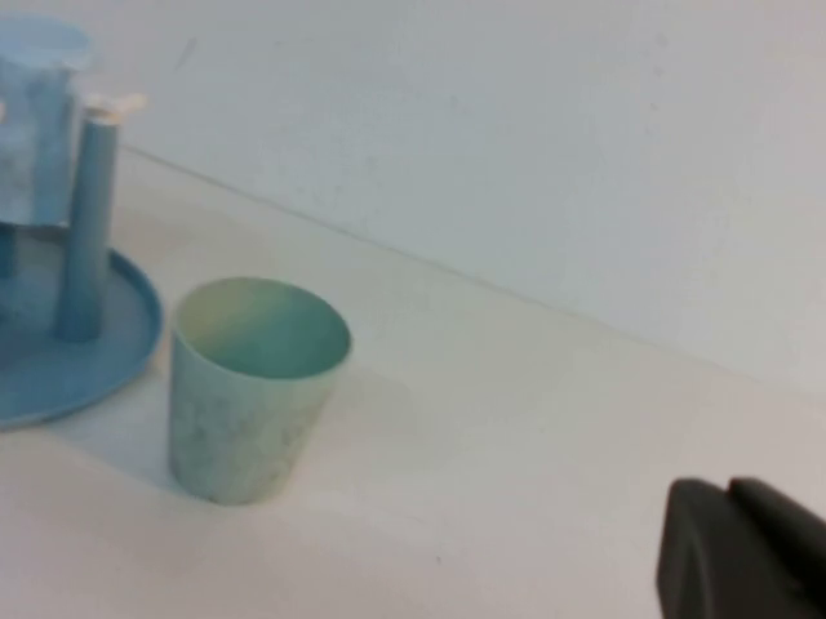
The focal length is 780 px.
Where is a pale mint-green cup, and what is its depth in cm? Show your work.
Pixel: (262, 347)
Opposite edges: (187, 489), (286, 283)
Apparent size = √((286 - 187)² + (489 - 283)²) = 229 px
Actual size ≈ 10.4 cm
Depth = focal length · actual size / apparent size = 780 · 10.4 / 229 = 35.4 cm
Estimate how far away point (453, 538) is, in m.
0.383
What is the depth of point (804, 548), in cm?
9.4
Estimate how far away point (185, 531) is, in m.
0.340
